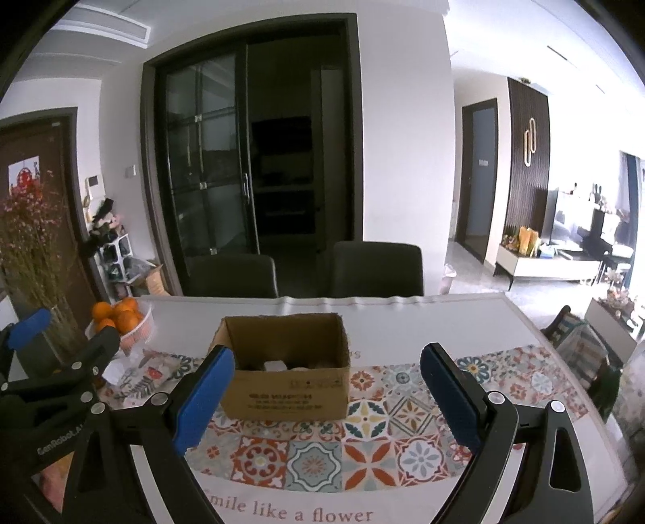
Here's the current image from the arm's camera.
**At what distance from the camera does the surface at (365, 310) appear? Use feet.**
About 2.4 ft.

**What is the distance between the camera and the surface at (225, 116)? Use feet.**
About 4.3 ft.

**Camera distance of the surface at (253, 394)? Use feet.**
About 1.2 ft.

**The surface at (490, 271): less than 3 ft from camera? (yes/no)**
No.

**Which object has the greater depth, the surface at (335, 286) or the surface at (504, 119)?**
The surface at (504, 119).

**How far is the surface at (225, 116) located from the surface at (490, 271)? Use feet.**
About 10.2 ft.

